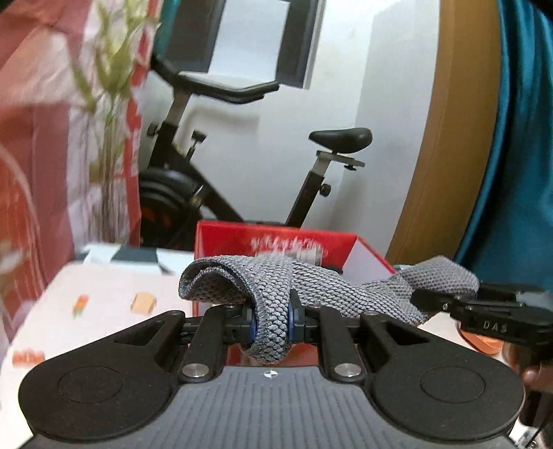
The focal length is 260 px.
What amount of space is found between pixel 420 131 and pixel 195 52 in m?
1.100

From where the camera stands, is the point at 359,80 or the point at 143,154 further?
the point at 359,80

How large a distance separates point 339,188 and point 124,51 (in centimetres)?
113.7

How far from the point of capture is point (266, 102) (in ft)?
3.522

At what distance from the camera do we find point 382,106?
0.923 m

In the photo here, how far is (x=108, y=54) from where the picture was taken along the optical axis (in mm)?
372

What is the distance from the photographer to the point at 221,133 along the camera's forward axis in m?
1.102

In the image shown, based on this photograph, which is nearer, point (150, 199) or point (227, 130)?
point (150, 199)

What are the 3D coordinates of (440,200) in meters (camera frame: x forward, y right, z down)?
(0.714, 0.550, -0.105)

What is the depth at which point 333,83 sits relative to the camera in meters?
1.065

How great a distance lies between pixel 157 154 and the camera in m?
0.834

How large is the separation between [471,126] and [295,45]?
0.942 metres

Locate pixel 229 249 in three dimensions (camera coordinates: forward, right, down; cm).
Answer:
(43.6, -7.3, 3.0)

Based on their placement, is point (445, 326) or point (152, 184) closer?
point (445, 326)

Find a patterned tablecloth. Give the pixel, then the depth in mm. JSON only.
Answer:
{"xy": [104, 304], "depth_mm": 350}

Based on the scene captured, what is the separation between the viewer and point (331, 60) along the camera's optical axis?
3.318ft

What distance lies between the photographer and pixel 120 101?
507 mm

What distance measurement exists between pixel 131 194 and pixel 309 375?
808 mm
